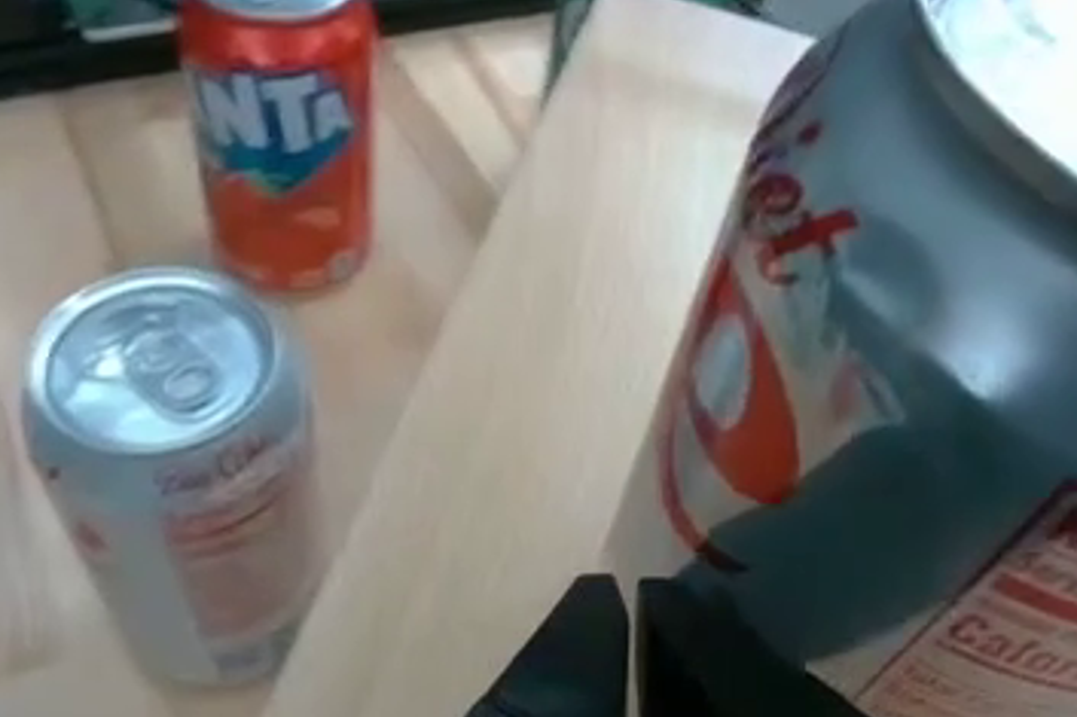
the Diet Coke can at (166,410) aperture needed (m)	0.057
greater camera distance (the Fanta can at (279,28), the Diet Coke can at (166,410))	Fanta can
